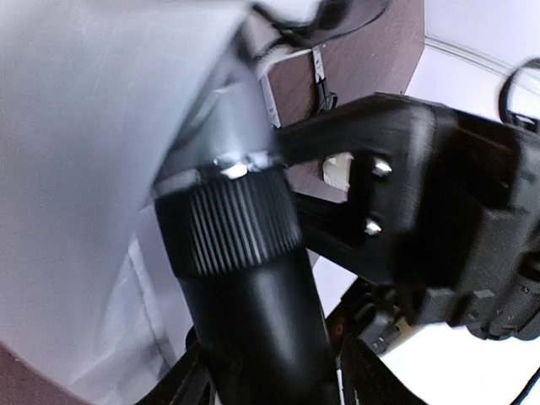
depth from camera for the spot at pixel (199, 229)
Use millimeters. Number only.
74
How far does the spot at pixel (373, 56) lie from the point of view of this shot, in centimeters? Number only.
37.2
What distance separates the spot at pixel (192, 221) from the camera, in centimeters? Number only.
7.4
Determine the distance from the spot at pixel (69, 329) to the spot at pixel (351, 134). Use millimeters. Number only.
225
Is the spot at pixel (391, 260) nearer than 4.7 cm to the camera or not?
no
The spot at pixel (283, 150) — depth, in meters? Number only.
0.089
